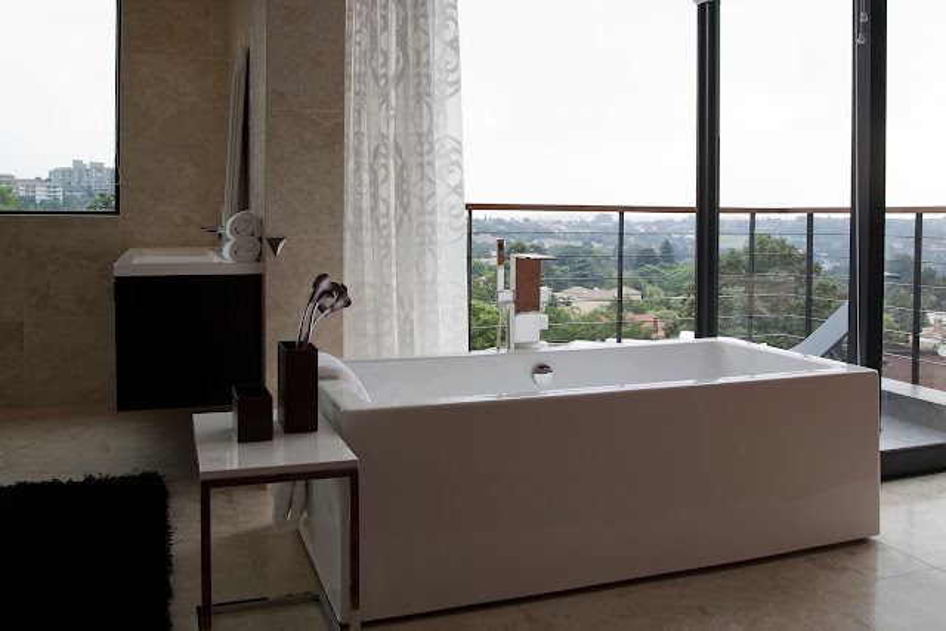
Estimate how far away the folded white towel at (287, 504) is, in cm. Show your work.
Edge pixels: (289, 482), (289, 528)
Physical size ≈ 13.3 cm
Apparent size = 528 − 482 = 46 px
Focal length ≈ 940 px
Depth = focal length × physical size / apparent size = 940 × 13.3 / 46 = 271.8 cm
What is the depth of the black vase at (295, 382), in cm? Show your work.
Edge pixels: (295, 341), (294, 434)
Physical size ≈ 23.3 cm
Apparent size = √((295 − 294)² + (434 − 341)²) = 93 px
Depth = focal length × physical size / apparent size = 940 × 23.3 / 93 = 235.5 cm
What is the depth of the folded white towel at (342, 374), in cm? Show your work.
Edge pixels: (318, 353), (371, 400)
Physical size ≈ 20.6 cm
Apparent size = √((371 − 318)² + (400 − 353)²) = 71 px
Depth = focal length × physical size / apparent size = 940 × 20.6 / 71 = 272.7 cm
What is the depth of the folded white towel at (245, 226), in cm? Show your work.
Edge pixels: (224, 227), (262, 227)
Physical size ≈ 15.2 cm
Apparent size = 262 − 224 = 38 px
Depth = focal length × physical size / apparent size = 940 × 15.2 / 38 = 376.0 cm
